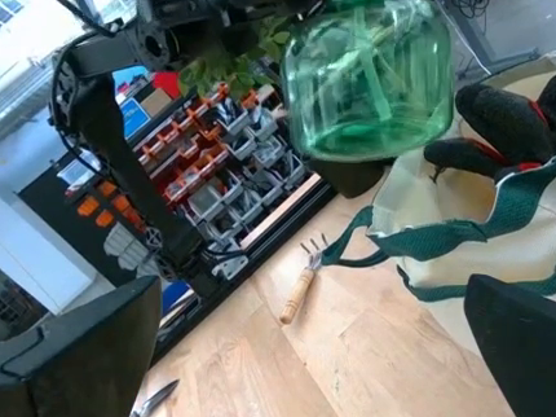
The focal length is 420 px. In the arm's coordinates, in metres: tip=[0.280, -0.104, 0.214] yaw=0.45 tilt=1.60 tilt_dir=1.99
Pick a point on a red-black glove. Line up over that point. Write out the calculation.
Red-black glove: pixel (515, 114)
Spot straight below the gripper: below the picture
Error right in the picture: about 0.134 m
Error up in the picture: about 0.179 m
Picture right, in the arm's axes = (cos(yaw), sin(yaw)) = (cos(0.45), sin(0.45)) = (0.900, 0.435)
Picture up, in the arm's axes = (-sin(yaw), cos(yaw)) = (-0.435, 0.900)
Move = error right * picture right + error up * picture up = 0.134 * (0.900, 0.435) + 0.179 * (-0.435, 0.900) = (0.043, 0.219) m
New position = tip + move = (0.280, -0.104) + (0.043, 0.219) = (0.323, 0.115) m
Length of the move = sqrt(0.043^2 + 0.219^2) = 0.223 m
Lined up before the move (within 0.02 m)? 0.223 >= 0.02, so no
